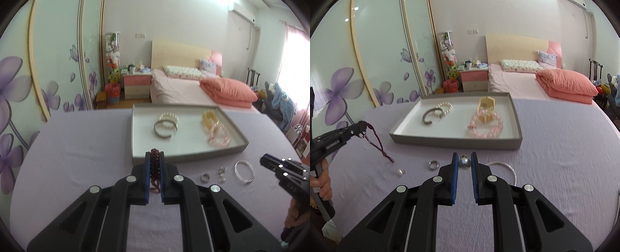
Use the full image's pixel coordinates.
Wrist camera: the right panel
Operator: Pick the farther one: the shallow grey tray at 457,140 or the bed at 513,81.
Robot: The bed, by depth.
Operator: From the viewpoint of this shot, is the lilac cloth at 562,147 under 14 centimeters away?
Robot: No
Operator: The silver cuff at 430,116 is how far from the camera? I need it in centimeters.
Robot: It's roughly 36.9 centimeters from the lens.
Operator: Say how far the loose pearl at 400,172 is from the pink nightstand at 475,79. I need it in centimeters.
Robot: My estimate is 187.9 centimeters.
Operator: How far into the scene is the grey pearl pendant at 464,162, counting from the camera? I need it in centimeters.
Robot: Roughly 11.6 centimeters from the viewpoint.
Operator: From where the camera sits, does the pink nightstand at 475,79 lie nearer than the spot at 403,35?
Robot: No
